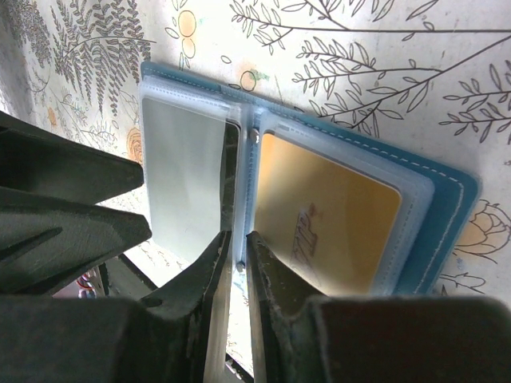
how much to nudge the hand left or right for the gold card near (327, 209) Right 1.2in
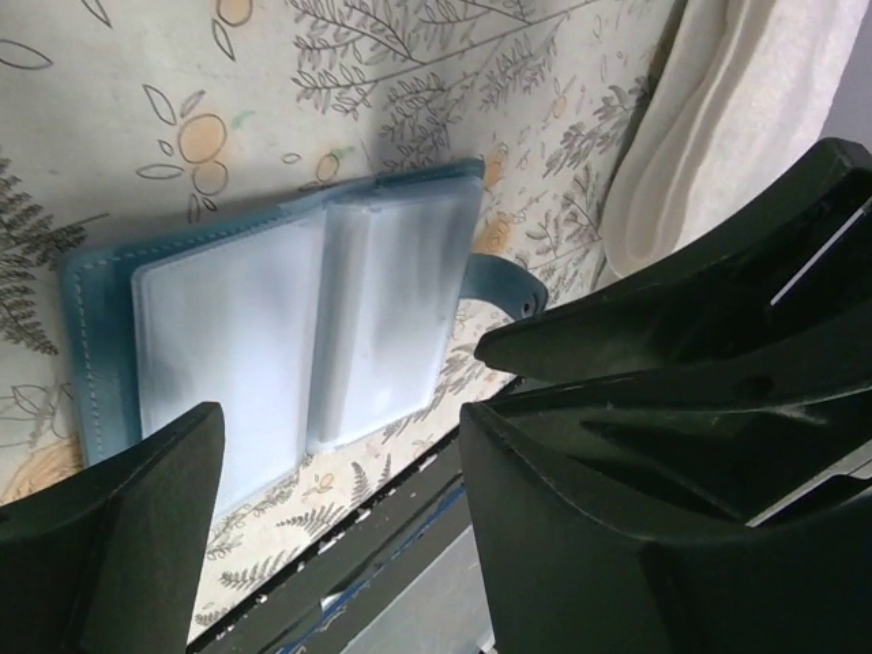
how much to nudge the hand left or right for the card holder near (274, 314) Left 0.8in
